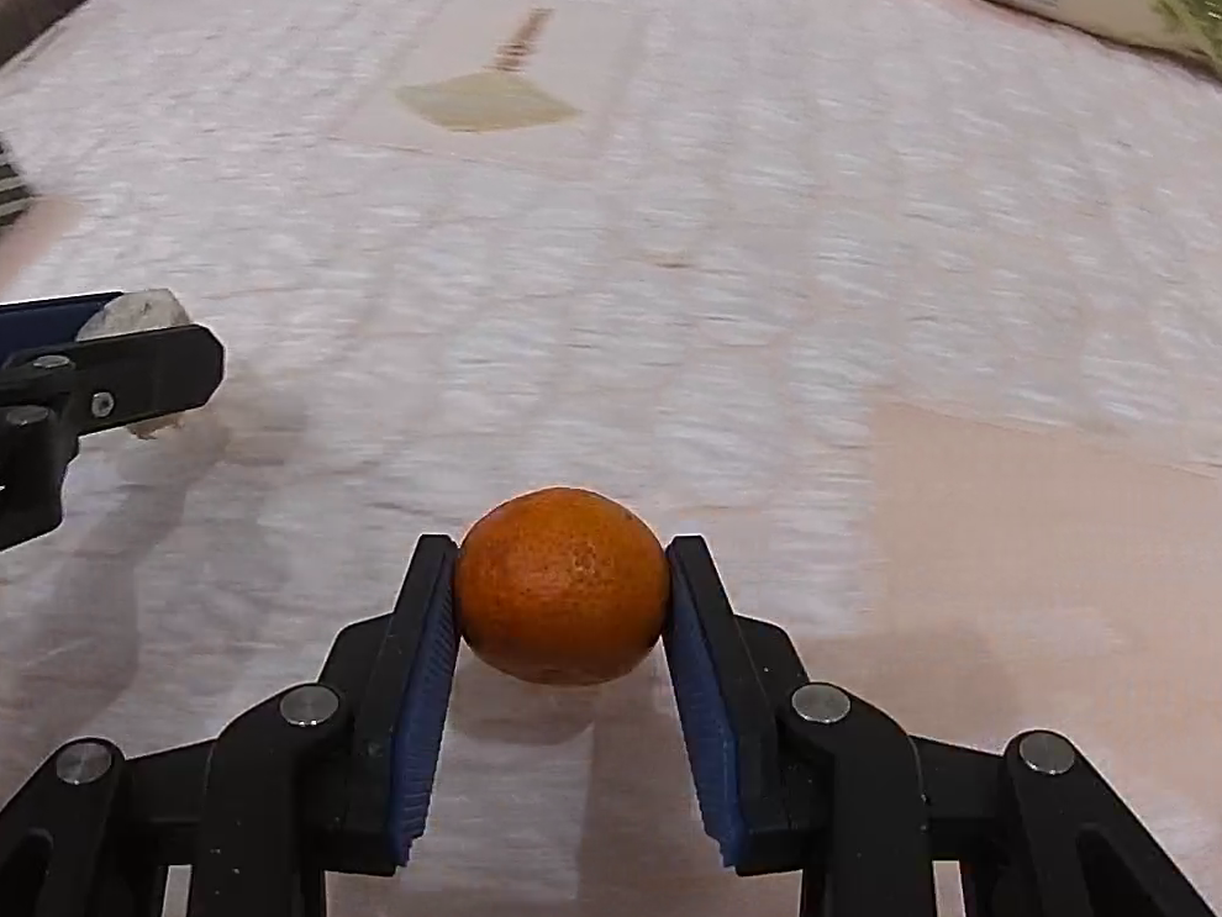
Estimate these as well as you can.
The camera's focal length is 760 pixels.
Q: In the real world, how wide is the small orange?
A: 3.2 cm
